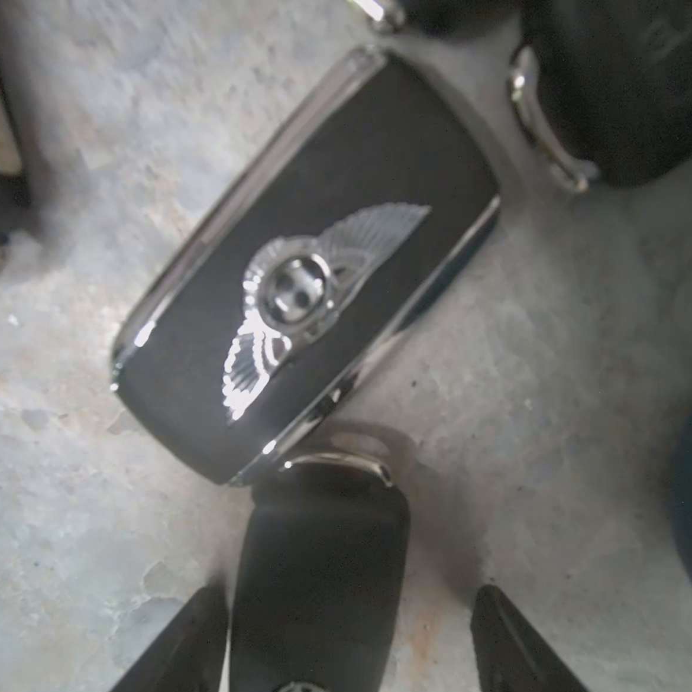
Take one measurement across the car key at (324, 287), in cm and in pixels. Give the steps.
Real span ≈ 3.4 cm
Edges: (222, 198), (391, 345)
Span in the image = √((391 - 222)² + (345 - 198)²) = 224 px
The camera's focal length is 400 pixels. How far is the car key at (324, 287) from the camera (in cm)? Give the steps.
Depth = focal length · real span / span in the image = 400 · 3.4 / 224 = 6.1 cm
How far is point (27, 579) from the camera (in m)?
0.096
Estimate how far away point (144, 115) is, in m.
0.070
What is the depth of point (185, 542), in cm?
9.4
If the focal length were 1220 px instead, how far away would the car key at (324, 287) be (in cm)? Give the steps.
Depth = focal length · real span / span in the image = 1220 · 3.4 / 224 = 18.5 cm
